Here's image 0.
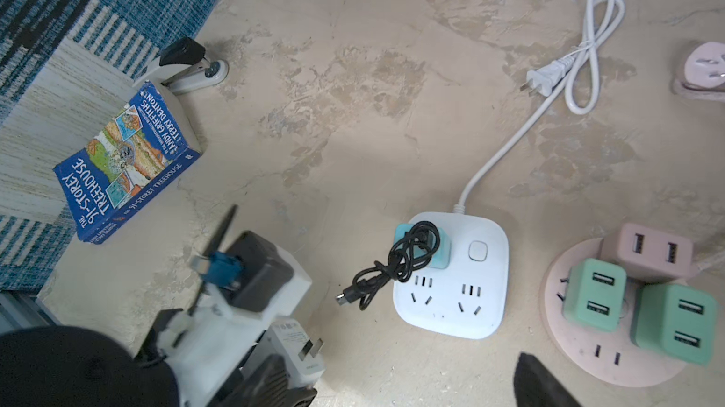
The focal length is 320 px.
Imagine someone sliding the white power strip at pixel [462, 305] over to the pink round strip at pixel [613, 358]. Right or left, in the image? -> Right
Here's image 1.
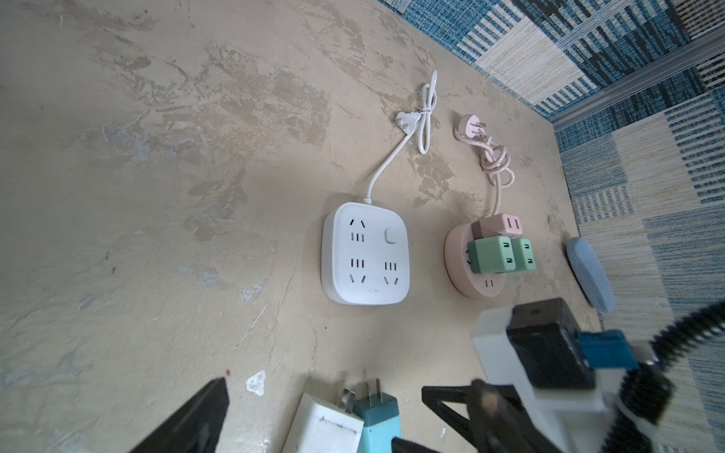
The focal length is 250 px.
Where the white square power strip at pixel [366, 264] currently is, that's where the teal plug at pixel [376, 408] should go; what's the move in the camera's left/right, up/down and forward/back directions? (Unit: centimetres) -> Left 0.8 centimeters; up 11.9 centimeters; forward 2.6 centimeters
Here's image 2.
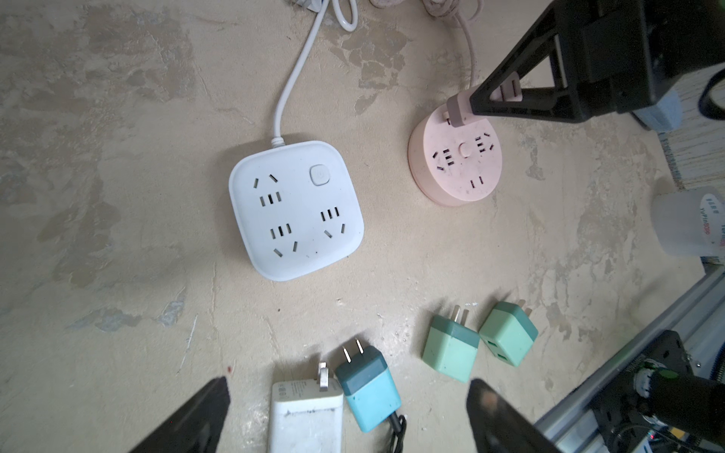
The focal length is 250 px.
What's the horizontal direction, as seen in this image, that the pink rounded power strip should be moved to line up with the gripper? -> Left
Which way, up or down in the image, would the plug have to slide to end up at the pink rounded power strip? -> Up
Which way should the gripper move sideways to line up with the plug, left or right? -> Right
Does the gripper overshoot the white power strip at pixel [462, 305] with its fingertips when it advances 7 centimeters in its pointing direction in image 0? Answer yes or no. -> No
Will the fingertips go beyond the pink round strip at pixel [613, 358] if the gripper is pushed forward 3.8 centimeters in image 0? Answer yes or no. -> No
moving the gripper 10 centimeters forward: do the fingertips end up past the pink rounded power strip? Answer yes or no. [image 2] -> No
